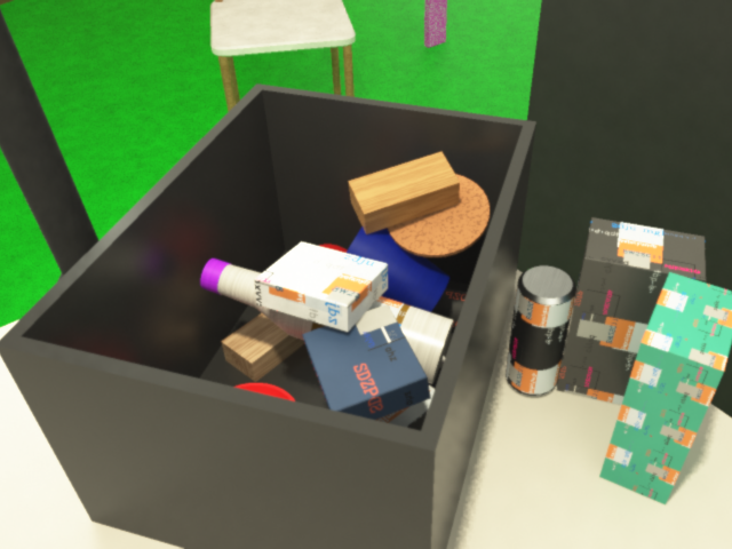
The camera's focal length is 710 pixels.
What's the distance to point 26,415 from the camera position (millimeters)?
Answer:
About 715 millimetres
If I'm looking through this camera, how far away is the block at pixel 404,192 (millimeters)?
Answer:
About 654 millimetres
The can at pixel 539,329 — depth (millimeters)?
Answer:
About 639 millimetres
how far the can at pixel 539,329 from the box at pixel 367,366
In millimeters, please.
Answer:
About 185 millimetres
Checking: how far is point 611,239 from my camera right now (millimeters)?
Answer:
About 611 millimetres
Tell me how far it is between point 239,2 and the block at pixel 404,192. In millimeters, please.
Answer:
About 2004 millimetres
The box at pixel 367,366 and point 88,184: how much farther off is the second one (millimeters)?
Answer:
About 1890 millimetres
